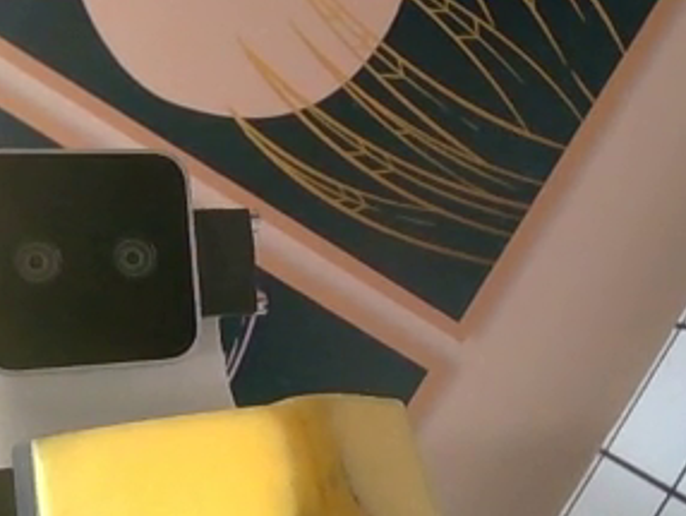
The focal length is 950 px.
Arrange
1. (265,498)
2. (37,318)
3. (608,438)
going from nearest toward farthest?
(265,498)
(37,318)
(608,438)

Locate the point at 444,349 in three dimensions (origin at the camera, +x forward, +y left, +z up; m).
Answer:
(0.716, -0.077, -0.069)

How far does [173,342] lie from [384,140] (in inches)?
21.29

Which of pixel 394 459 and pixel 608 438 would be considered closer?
pixel 394 459

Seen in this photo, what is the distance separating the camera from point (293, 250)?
705 millimetres

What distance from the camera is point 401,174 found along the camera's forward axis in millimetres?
713

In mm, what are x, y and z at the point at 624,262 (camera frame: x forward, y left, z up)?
(726, -214, -4)

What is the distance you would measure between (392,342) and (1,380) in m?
0.551

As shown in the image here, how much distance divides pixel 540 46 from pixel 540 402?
0.267m

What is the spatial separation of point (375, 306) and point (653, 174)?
0.235 metres

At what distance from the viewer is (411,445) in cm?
11.7

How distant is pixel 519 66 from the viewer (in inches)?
28.39

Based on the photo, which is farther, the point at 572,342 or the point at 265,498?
the point at 572,342

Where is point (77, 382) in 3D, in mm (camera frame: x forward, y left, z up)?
(177, 50, -24)

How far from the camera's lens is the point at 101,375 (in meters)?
0.179

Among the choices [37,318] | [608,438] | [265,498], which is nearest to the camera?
[265,498]

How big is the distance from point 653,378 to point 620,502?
97mm

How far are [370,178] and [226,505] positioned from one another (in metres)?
0.622

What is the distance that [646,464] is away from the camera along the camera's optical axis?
582 millimetres

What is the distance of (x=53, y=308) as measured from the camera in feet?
0.576

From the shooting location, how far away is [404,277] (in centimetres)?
71.4

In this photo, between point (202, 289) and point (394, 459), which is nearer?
point (394, 459)

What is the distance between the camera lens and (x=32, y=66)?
26.75 inches
